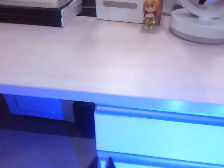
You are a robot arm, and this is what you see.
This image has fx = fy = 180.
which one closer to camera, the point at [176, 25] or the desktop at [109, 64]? the desktop at [109, 64]
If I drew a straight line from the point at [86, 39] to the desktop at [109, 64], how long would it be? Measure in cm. 15.3cm
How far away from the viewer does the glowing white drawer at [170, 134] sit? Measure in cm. 38.1cm
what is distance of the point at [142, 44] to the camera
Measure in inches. 20.1in
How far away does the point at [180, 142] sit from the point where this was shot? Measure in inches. 15.3in
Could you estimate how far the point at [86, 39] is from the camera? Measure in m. 0.530m
